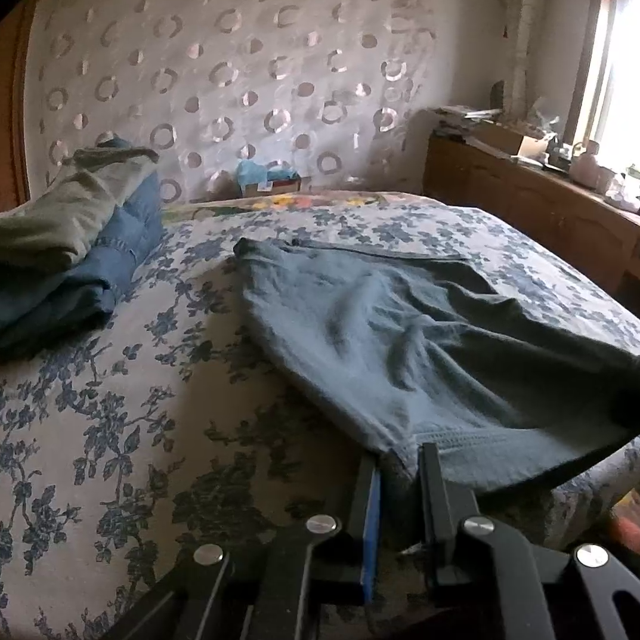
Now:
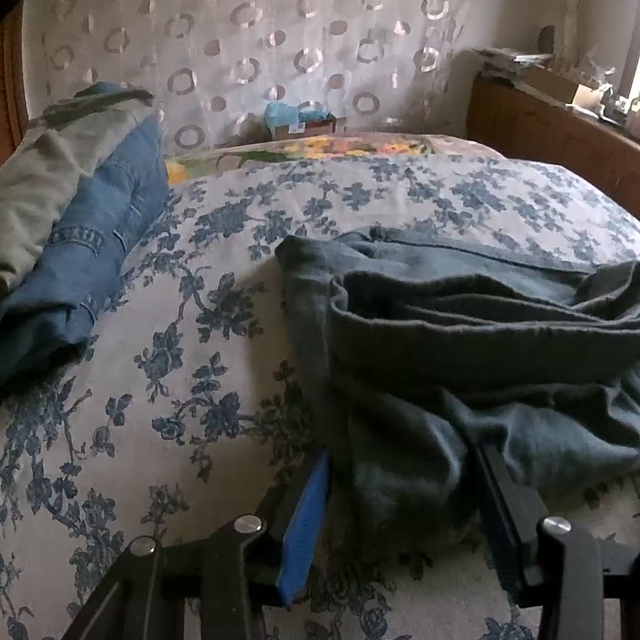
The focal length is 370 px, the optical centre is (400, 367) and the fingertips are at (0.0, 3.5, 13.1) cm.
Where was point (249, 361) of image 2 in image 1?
[219, 325]
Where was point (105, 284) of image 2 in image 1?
[123, 283]
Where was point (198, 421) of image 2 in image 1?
[185, 354]
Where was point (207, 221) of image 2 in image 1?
[193, 251]
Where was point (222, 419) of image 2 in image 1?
[201, 352]
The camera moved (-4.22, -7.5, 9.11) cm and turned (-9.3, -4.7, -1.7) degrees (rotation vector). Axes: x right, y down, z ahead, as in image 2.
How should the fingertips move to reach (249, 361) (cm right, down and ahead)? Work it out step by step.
Same point in image 1: (219, 325)
Lens distortion: large, but it mostly cancels out here
Corrected for the turn = (219, 325) rotated by (9.3, 4.7, 1.7) degrees = (252, 260)
Shift in y = 260 - 361 = -101 px
Pixels from centre = 260 - 367 = -107 px
Depth = (focal length * move down - pixels from centre * move ahead) / shift = (370 * (-7.5) - (-107) * 9.11) / (-101) = (-2775 - (-974.77)) / (-101) = -1800.23 / (-101) = 17.8 cm
Right of the camera: about -7.7 cm
Down from the camera: about -0.3 cm
Offset = (right, down, depth) - fingertips = (-7.7, -0.3, 17.8) - (0.0, 3.5, 13.1) = (-7.7, -3.8, 4.7) cm
Between the fingers? no
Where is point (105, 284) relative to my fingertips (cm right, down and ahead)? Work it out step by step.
Same point in image 1: (123, 283)
Lens distortion: too large to triangulate
Estimated depth: about 17.1 cm
Right of the camera: about -18.3 cm
Down from the camera: about -5.2 cm
Offset = (right, down, depth) - fingertips = (-18.3, -5.2, 17.1) - (0.0, 3.5, 13.1) = (-18.3, -8.7, 4.0) cm
Between the fingers? no
